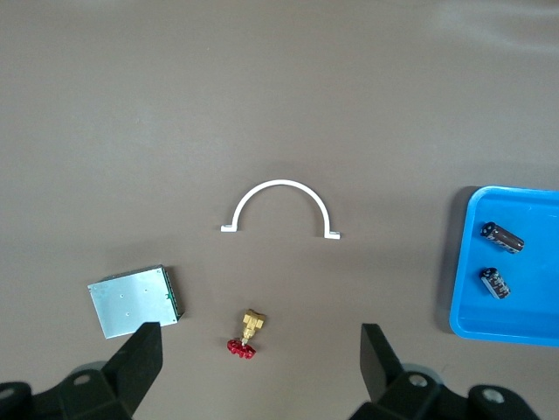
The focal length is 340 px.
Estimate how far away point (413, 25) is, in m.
0.545
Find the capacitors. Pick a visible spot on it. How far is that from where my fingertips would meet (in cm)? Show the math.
Where the fingertips would meet: at (261, 342), depth ~ 16.4 cm
Capacitors: at (501, 236), depth ~ 55.4 cm
Forward = object depth - fingertip depth = 55.4 - 16.4 = 39.0 cm
Right of the fingertips ~ 37.2 cm
Down from the fingertips ~ -2.5 cm
Straight-line distance = sqrt(forward**2 + right**2 + down**2) = sqrt(39.0**2 + 37.2**2 + (-2.5)**2) = 54.0 cm
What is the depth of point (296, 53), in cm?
55.0
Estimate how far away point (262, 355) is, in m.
0.614
